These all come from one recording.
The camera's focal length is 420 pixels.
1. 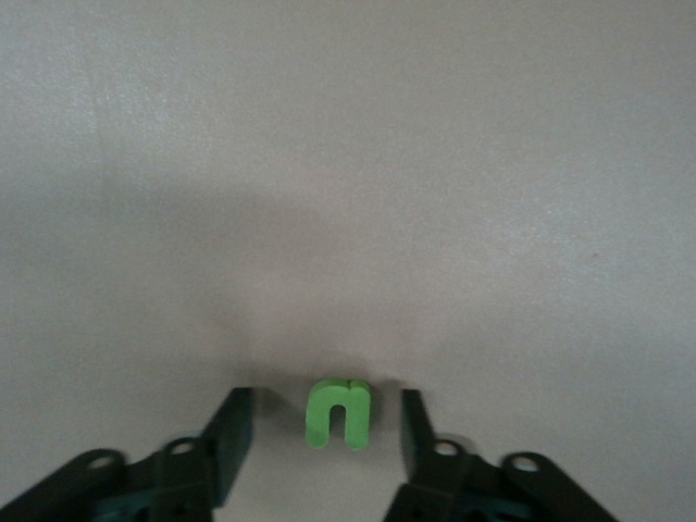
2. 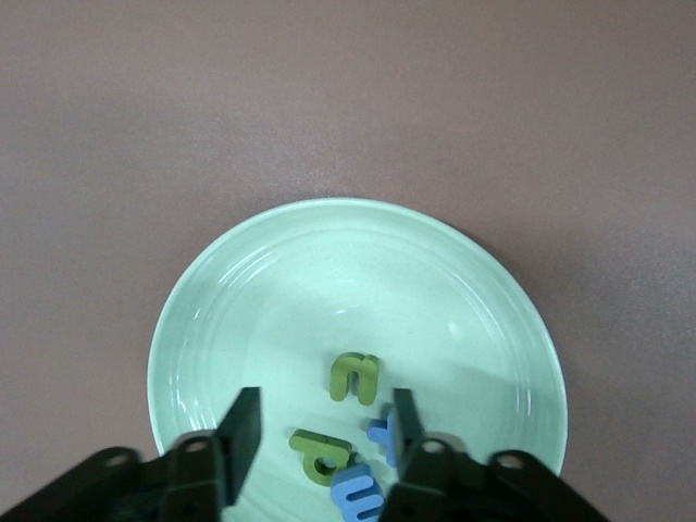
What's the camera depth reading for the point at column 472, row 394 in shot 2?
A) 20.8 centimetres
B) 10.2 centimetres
A)
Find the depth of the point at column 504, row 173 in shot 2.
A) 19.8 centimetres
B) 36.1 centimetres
A)
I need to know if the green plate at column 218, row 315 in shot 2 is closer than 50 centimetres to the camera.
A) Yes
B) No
A)
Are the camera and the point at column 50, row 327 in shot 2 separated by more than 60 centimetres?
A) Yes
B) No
B)
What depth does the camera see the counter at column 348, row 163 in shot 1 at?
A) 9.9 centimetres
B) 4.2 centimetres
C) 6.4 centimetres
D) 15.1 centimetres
D)
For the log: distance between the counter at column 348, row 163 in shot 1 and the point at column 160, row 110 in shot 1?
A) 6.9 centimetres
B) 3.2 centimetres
A)
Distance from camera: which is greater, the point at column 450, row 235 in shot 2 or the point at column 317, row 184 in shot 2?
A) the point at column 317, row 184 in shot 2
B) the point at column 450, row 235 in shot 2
A)
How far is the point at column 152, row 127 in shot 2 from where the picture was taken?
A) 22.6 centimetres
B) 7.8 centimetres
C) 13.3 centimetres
A)
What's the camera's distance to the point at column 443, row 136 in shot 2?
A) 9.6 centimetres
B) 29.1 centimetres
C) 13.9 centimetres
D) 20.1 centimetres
D)
